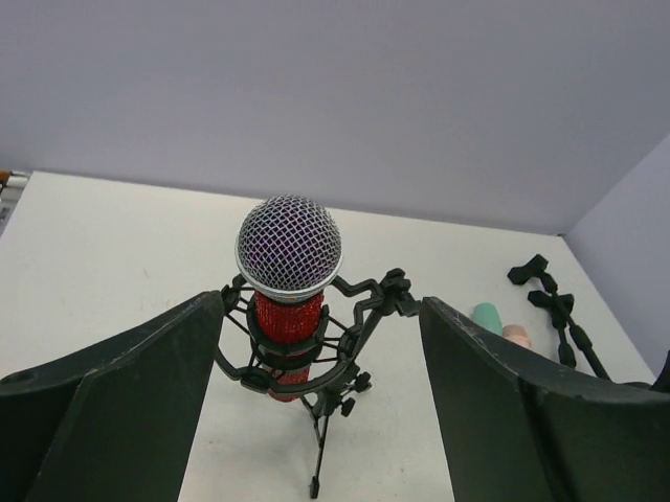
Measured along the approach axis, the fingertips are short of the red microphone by 44 mm.
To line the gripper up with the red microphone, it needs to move 16 mm left.
